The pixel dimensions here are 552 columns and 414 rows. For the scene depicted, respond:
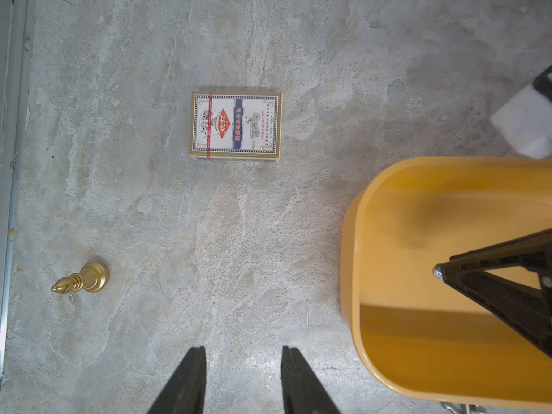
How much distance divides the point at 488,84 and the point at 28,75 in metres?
0.474

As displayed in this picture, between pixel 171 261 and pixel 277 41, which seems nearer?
pixel 171 261

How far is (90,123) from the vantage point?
0.239 meters

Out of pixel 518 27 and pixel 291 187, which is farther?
pixel 518 27

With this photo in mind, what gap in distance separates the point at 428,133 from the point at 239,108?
7.29 inches

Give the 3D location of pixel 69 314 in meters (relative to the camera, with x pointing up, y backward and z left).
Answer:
(-0.106, -0.225, 0.217)

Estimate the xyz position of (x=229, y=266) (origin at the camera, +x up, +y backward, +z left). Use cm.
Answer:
(-5.7, -24.0, 4.9)

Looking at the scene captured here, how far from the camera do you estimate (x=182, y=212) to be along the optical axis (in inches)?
9.44

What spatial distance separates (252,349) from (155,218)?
158 millimetres

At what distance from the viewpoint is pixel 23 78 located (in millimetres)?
245

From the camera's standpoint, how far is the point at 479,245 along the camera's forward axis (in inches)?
9.93

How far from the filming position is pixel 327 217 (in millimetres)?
249

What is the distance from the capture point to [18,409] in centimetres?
21.4

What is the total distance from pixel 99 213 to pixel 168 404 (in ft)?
0.787

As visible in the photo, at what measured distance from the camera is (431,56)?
265 millimetres

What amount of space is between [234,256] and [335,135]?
5.96 inches

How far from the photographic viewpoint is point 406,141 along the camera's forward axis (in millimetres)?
259

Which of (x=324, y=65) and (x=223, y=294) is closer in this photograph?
(x=223, y=294)

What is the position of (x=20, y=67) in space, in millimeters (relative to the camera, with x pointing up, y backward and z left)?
(149, -246, 289)

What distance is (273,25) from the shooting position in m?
0.258

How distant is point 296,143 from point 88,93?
226mm
